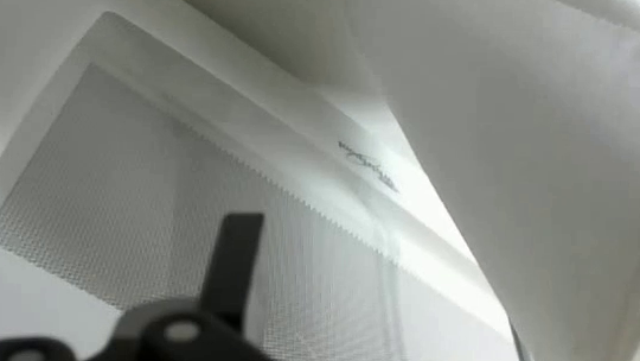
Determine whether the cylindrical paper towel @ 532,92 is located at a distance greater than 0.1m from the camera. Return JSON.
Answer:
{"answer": true}
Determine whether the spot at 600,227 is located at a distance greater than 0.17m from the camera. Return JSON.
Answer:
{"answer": true}
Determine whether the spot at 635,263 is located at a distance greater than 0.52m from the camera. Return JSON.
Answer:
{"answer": false}
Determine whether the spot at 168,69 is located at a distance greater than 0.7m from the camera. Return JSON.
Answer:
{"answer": false}
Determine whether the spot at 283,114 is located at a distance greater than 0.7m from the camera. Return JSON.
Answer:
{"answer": false}
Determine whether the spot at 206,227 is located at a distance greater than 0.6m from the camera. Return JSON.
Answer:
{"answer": false}
